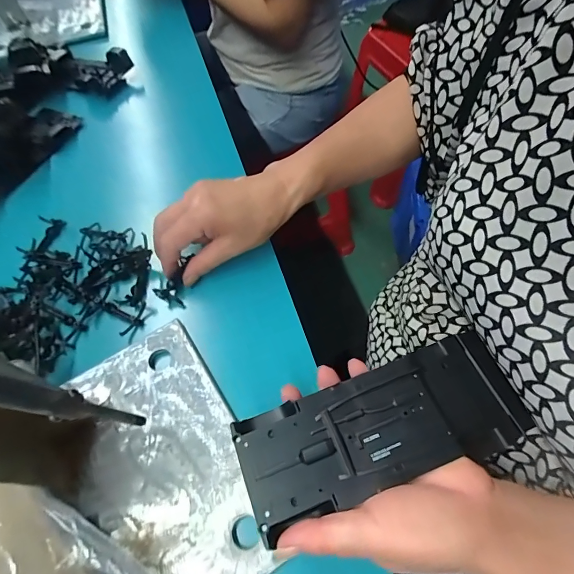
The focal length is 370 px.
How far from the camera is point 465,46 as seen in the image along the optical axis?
279mm

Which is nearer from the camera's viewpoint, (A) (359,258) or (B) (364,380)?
(B) (364,380)

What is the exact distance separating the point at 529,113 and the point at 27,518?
365 mm

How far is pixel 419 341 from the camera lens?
0.309 m

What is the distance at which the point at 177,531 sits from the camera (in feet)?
0.811

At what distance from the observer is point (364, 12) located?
78.59 inches

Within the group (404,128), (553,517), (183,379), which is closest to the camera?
(553,517)

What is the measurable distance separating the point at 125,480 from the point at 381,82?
127.1 centimetres

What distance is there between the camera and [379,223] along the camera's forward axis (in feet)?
4.031

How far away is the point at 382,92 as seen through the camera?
352mm

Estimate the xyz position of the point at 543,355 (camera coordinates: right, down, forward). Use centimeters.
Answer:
(13.3, 3.6, 19.4)

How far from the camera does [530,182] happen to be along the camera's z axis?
0.193m

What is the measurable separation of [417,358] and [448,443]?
0.203 ft

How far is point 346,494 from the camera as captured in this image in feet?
0.710

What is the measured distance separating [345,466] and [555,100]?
22.8cm

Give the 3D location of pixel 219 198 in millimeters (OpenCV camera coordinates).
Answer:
(-55, -72, 304)

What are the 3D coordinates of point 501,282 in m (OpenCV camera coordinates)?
(0.121, -0.002, 0.212)

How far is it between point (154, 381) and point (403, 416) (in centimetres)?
19.1

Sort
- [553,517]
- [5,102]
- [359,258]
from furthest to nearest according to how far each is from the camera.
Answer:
1. [359,258]
2. [5,102]
3. [553,517]

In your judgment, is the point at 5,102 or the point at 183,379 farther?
the point at 5,102

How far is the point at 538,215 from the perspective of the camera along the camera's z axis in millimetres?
193

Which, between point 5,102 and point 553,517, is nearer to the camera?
point 553,517

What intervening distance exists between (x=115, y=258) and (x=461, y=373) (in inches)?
12.64
